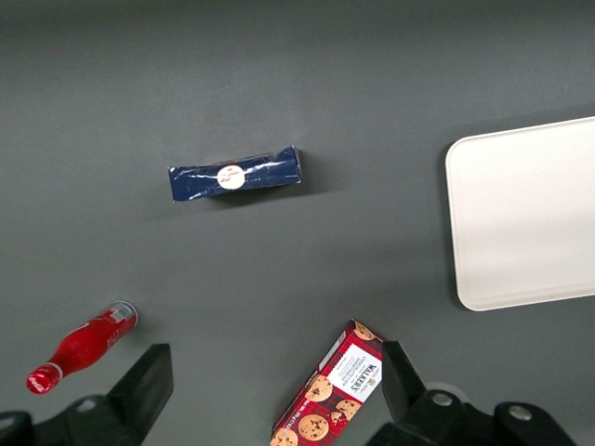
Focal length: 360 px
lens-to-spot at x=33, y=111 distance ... 0.47 m
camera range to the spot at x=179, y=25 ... 0.45 m
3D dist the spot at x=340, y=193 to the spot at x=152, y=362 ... 0.39 m
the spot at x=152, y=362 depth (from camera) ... 0.13 m
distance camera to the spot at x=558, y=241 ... 0.50 m
